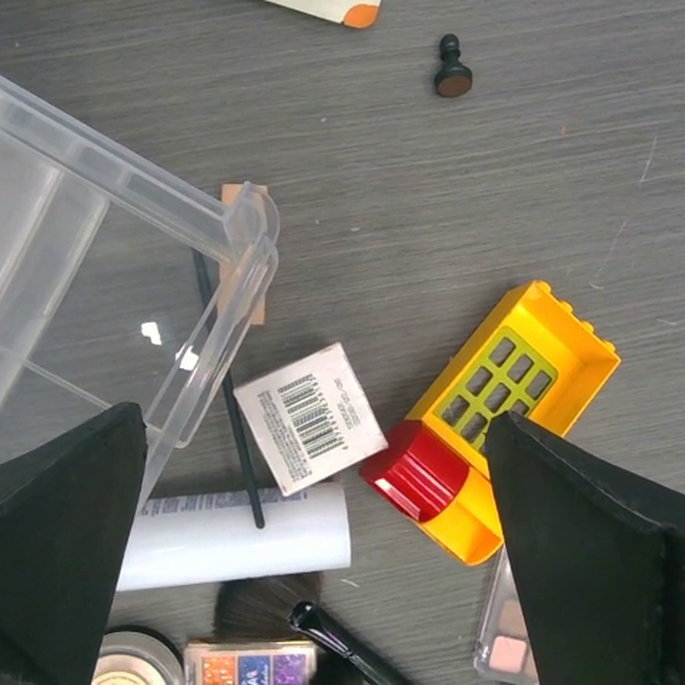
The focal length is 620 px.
Q: Which horizontal direction should the nude palette seen at <513, 655> be moved so that it is in the centre of the image, not off to one side? Return JSON.
A: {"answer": "left"}
Q: in the frame, does the black brush handle seen at <310, 621> sit left or right of the nude palette seen at <513, 655>? Return JSON.
A: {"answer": "left"}
